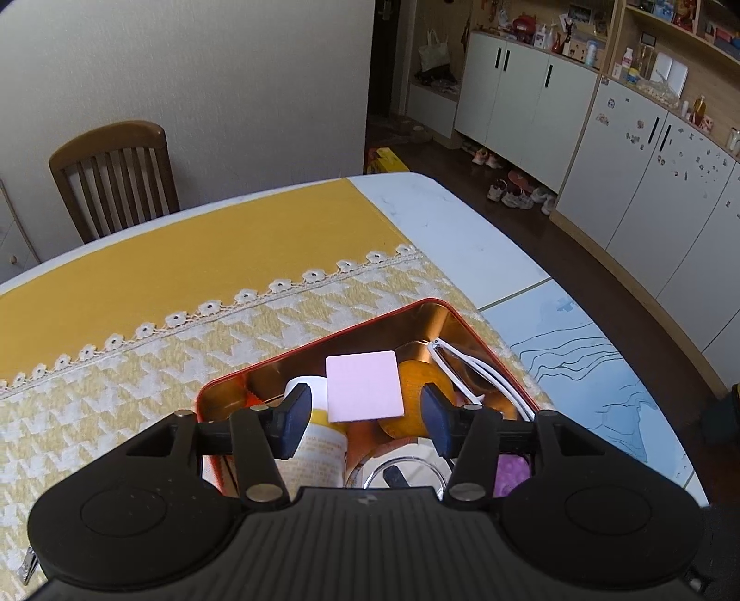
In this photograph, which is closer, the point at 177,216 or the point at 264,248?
the point at 264,248

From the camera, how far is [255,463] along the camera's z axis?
7.1 cm

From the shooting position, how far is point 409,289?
0.336 meters

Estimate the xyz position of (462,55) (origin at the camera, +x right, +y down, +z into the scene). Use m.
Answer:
(0.747, -1.978, 2.094)

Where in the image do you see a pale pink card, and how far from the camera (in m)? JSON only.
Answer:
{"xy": [363, 386], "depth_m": 0.193}

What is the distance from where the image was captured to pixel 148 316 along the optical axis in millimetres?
289

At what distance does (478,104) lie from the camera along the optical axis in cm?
195.5

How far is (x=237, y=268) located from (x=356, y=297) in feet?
0.421

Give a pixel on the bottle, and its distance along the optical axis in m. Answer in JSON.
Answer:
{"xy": [319, 444], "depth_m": 0.181}

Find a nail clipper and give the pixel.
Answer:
(28,567)

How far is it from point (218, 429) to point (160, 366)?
0.215 m

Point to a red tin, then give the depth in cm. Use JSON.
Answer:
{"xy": [324, 345], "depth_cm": 21.8}

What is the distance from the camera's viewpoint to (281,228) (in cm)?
38.6

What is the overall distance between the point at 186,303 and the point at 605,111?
1.941 m

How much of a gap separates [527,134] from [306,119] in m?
1.431

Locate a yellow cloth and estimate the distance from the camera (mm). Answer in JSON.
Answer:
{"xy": [208, 259], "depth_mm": 345}

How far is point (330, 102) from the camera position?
101.9cm

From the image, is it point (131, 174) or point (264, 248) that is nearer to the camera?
point (264, 248)

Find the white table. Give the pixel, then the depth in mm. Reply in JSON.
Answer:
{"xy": [463, 231], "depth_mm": 415}

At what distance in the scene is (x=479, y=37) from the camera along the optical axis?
165.2 centimetres

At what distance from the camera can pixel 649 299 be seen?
138.5 cm

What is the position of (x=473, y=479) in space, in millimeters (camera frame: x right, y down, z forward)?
(23, 36, 65)

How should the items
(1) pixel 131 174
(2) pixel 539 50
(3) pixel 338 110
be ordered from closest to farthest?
(1) pixel 131 174 → (3) pixel 338 110 → (2) pixel 539 50
